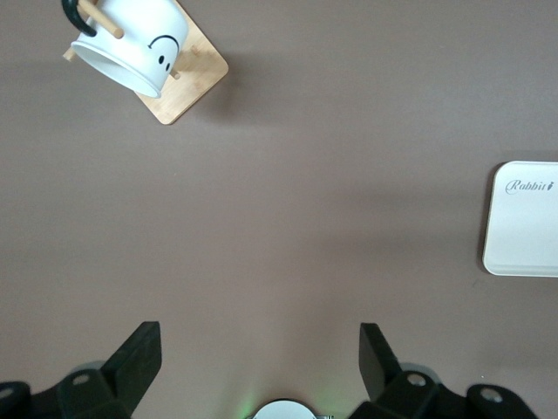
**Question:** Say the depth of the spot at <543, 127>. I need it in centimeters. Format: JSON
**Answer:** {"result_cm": 61.2}

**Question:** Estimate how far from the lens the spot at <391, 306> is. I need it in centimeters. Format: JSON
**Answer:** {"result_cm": 67.9}

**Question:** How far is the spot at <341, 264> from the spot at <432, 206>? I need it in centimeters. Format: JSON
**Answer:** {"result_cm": 20.7}

